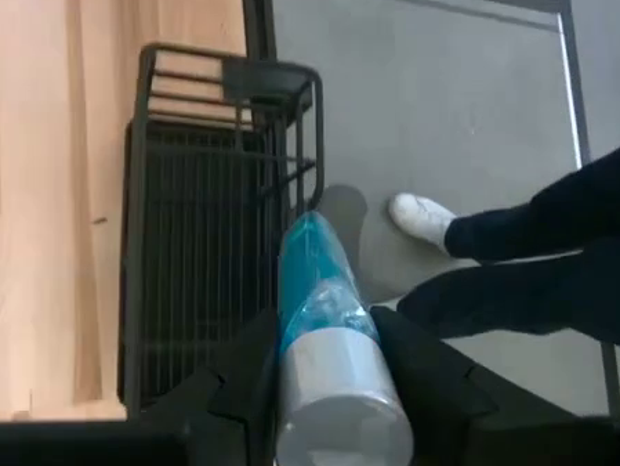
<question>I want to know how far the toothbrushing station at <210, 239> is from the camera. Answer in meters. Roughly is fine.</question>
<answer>Around 0.26 m.</answer>
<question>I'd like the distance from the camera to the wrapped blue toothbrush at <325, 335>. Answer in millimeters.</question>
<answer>Around 84 mm.</answer>
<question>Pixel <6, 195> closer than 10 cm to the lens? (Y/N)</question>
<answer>N.</answer>
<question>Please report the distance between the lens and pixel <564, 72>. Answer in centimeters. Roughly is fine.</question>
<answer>Around 166 cm.</answer>
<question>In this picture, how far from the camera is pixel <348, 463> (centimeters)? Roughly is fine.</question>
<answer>Around 7 cm.</answer>
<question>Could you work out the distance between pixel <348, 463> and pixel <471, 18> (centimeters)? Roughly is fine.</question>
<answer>Around 171 cm.</answer>
